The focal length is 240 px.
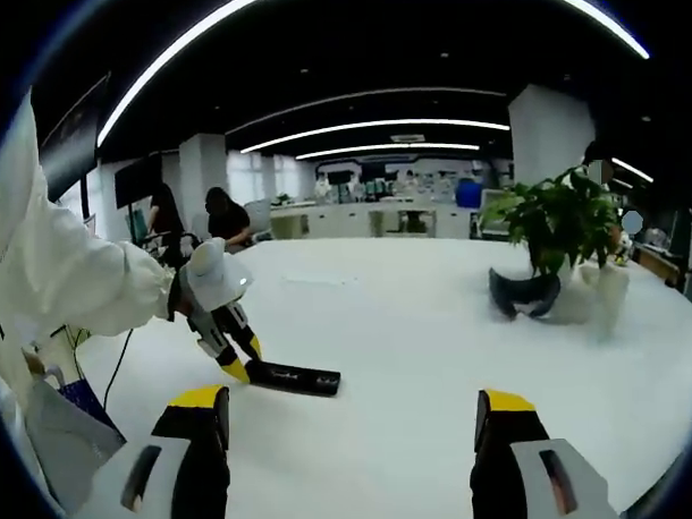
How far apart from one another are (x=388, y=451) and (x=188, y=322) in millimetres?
281

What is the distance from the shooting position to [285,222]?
3.301m

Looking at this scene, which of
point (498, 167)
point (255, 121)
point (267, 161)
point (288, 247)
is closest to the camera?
point (288, 247)

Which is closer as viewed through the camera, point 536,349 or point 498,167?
point 536,349

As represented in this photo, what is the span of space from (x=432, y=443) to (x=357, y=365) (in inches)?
6.72

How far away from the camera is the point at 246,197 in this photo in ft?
14.362

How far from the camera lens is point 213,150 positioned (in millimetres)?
3230

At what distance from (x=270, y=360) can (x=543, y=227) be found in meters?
0.587

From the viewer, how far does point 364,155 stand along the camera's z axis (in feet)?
14.895

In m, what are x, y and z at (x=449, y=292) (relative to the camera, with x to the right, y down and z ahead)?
(0.251, 0.079, 0.538)

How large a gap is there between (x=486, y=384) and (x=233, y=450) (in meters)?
0.340

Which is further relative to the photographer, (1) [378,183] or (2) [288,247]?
(1) [378,183]

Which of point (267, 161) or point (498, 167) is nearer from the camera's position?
point (498, 167)

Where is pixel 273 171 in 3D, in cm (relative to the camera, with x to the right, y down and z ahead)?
(-150.8, -186.5, 464.8)

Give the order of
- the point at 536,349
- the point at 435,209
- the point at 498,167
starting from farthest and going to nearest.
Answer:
the point at 498,167, the point at 435,209, the point at 536,349

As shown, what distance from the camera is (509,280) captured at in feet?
1.402

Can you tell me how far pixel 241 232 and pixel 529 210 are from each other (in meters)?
2.139

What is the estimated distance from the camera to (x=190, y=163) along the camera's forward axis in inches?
119.24

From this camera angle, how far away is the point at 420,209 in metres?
2.556

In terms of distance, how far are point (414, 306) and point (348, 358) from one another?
0.686 feet

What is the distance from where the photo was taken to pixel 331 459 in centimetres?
18.8

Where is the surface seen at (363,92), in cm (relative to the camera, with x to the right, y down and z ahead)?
(24.1, -244.9, 286.4)

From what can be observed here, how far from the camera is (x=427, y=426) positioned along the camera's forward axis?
0.216 meters
